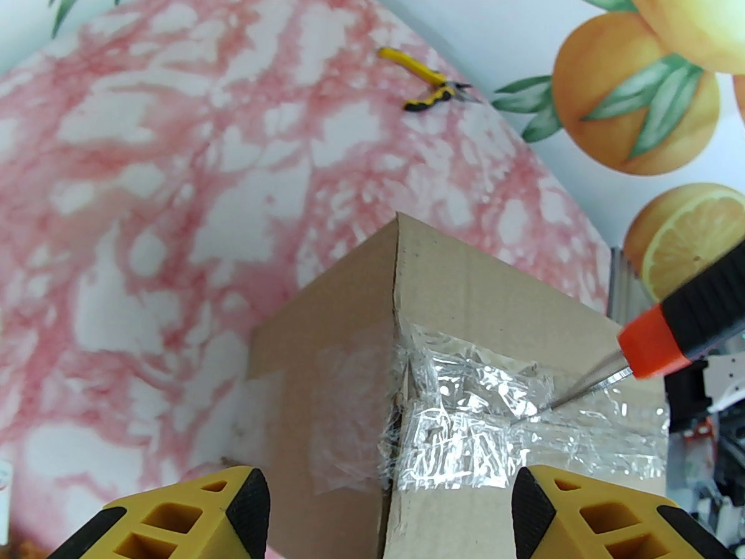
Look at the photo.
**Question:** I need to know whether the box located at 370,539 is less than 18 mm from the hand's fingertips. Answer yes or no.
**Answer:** No.

